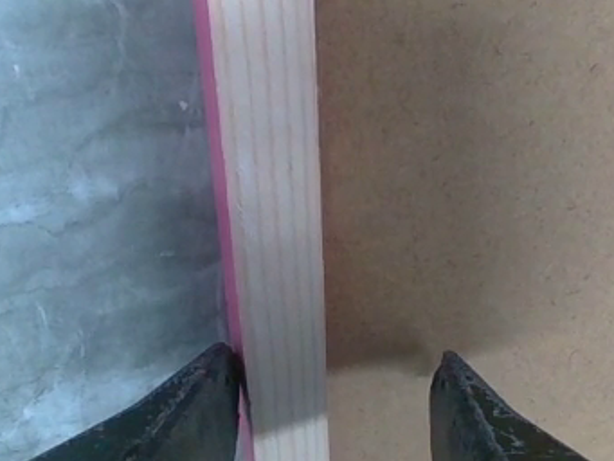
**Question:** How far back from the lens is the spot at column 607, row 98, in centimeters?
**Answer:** about 13.7 centimeters

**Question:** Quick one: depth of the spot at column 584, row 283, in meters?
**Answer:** about 0.154 meters

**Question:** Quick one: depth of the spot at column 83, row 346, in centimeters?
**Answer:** about 14.7 centimeters

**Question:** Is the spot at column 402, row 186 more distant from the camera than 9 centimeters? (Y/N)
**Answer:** Y

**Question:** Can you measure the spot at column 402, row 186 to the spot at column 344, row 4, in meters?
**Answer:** about 0.034 meters

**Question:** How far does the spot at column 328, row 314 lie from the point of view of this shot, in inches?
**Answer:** about 5.9 inches

